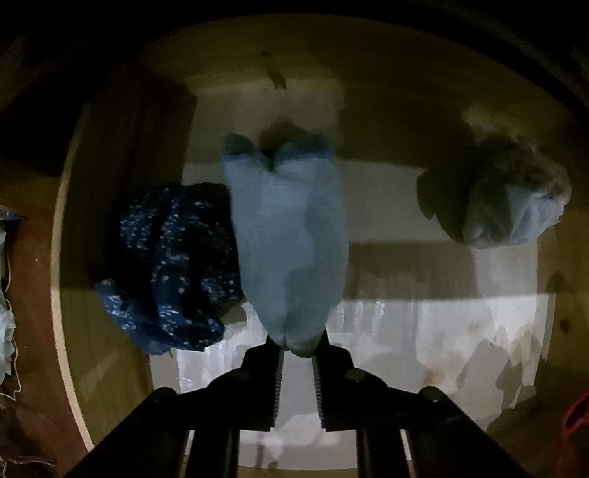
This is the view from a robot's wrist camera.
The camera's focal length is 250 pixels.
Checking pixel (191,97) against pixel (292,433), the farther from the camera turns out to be pixel (191,97).
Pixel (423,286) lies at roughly fourteen centimetres from the camera.
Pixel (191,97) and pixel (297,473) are twenty-eight centimetres apart.
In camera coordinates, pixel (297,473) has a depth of twelve centimetres.
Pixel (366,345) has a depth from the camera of fourteen centimetres.
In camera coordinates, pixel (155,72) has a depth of thirteen centimetres.
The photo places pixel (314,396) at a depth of thirteen centimetres.
